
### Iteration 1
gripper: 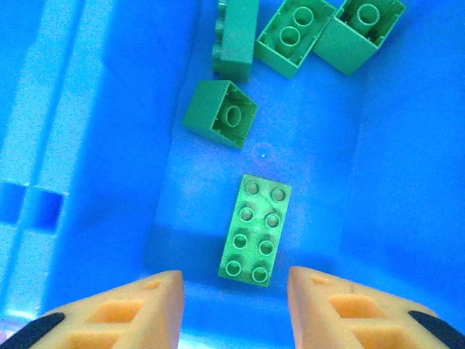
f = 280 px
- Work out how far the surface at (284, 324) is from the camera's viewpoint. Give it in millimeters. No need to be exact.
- Its depth is about 165 millimetres.
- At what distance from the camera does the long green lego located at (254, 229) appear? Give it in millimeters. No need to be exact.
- Approximately 171 millimetres.
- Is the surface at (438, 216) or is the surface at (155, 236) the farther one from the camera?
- The surface at (155, 236), by depth.
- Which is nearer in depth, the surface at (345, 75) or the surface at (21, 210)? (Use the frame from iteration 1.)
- The surface at (21, 210) is closer to the camera.

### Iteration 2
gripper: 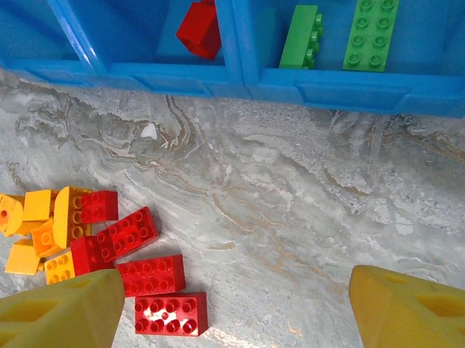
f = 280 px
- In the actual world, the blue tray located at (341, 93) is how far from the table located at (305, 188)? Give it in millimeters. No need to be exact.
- Close to 83 millimetres.
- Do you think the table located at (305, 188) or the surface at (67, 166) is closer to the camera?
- The nearer one is the table located at (305, 188).
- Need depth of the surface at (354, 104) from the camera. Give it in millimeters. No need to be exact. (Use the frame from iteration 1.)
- Estimated at 198 millimetres.
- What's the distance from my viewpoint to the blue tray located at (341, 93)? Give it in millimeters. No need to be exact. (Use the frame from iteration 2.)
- 202 millimetres.
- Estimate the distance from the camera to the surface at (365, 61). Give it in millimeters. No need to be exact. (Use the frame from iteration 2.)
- Close to 225 millimetres.
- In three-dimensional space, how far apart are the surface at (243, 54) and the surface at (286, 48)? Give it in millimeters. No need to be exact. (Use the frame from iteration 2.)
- They're about 54 millimetres apart.
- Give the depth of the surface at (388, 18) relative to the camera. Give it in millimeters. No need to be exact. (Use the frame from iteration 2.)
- Approximately 222 millimetres.
